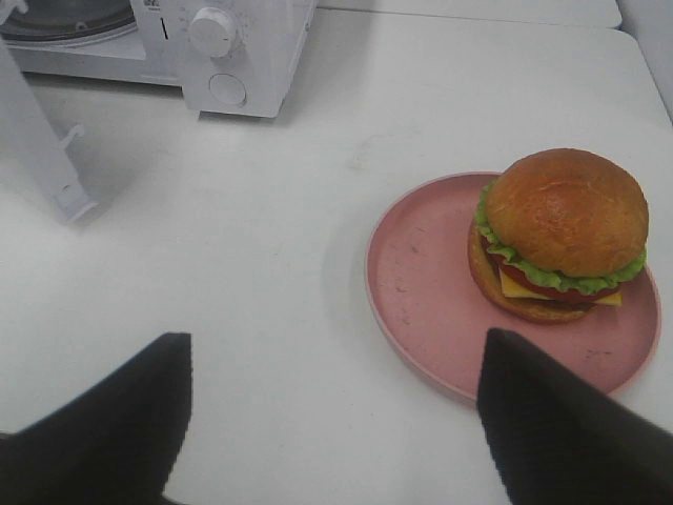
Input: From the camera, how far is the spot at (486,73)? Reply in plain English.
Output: In this image, the depth of the spot at (486,73) is roughly 23.3 inches.
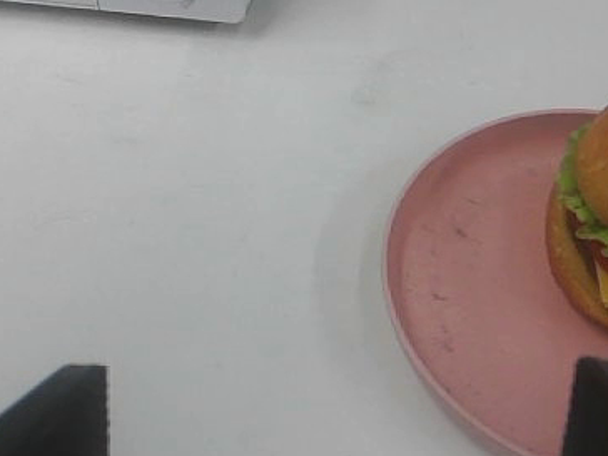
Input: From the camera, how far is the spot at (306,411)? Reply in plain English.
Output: In this image, the depth of the spot at (306,411) is roughly 15.0 inches.
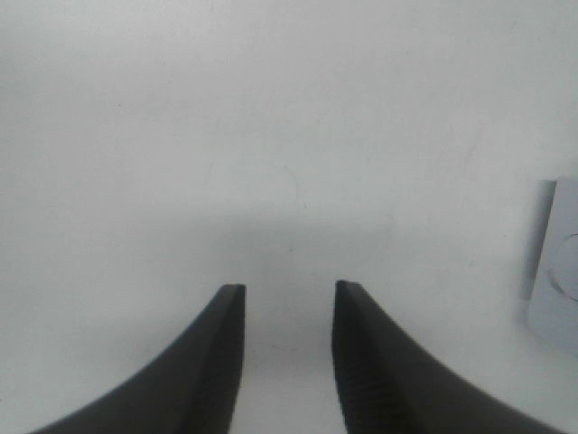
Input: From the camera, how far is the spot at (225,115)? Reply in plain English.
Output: In this image, the depth of the spot at (225,115) is roughly 9.3 inches.
